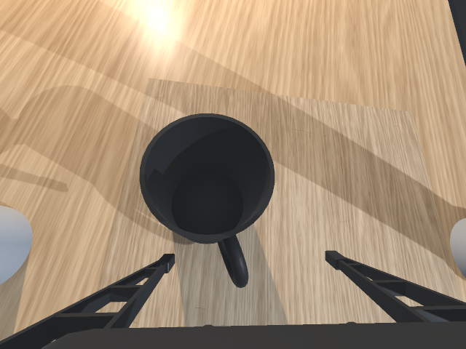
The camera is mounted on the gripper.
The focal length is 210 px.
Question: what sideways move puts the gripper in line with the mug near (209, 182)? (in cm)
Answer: Left by 3.9 centimeters.

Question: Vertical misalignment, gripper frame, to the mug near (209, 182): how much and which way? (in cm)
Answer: Up by 4.7 centimeters.

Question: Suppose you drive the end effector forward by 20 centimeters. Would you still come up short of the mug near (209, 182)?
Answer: No.

